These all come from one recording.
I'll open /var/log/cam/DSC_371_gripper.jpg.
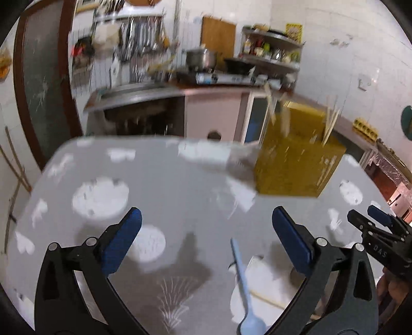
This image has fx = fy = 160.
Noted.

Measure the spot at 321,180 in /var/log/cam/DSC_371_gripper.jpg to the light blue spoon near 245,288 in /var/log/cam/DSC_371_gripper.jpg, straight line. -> About 24.6 cm.
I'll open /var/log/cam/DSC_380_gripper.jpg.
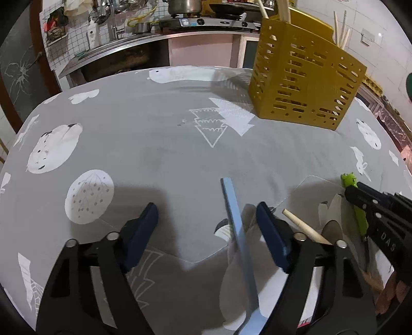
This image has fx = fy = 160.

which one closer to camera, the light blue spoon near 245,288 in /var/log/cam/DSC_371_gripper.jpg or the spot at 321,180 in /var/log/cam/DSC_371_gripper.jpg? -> The light blue spoon near 245,288 in /var/log/cam/DSC_371_gripper.jpg.
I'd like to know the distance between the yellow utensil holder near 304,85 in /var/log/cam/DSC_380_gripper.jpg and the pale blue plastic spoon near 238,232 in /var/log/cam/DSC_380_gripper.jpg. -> roughly 17.9 cm
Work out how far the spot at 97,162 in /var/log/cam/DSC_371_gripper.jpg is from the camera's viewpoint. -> Approximately 30.4 cm.
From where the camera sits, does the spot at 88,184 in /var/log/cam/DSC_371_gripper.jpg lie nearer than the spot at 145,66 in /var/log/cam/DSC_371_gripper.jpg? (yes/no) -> Yes
